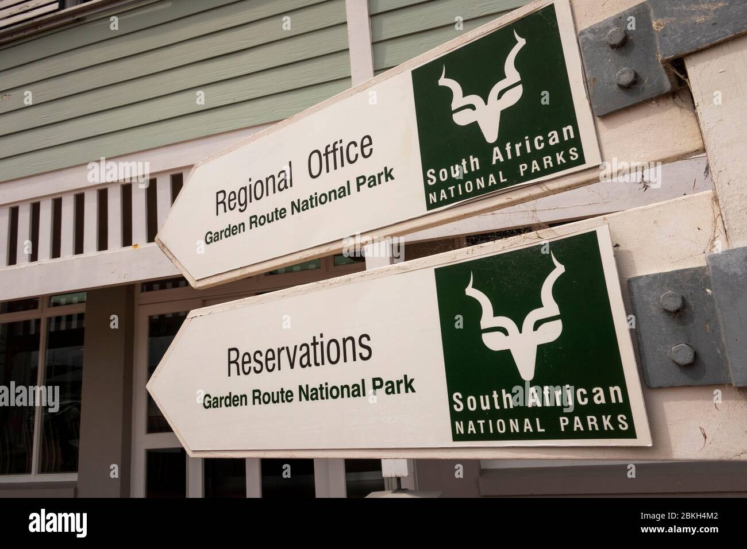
Question: Camera-to-metal mounting plate @ (678, 329) range in cm? Digits only.
Answer: 56.0

Question: What is the real-world size of the metal mounting plate @ (678, 329) at its longest in cm? Digits only.
Answer: 10.4

Question: Camera-to-wooden directional sign @ (416, 359) range in cm? Digits only.
Answer: 72.2

